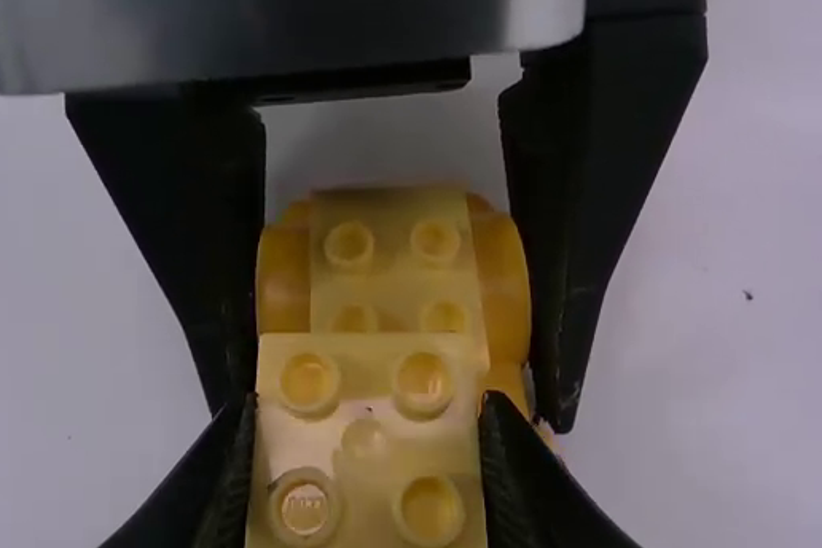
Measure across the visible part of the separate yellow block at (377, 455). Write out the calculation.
True size ≈ 3.0 cm
Edges: (255, 455), (477, 455)
Size in the image = 477 − 255 = 222 px
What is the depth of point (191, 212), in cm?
10.4
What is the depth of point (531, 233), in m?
0.122
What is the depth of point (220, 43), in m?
0.060
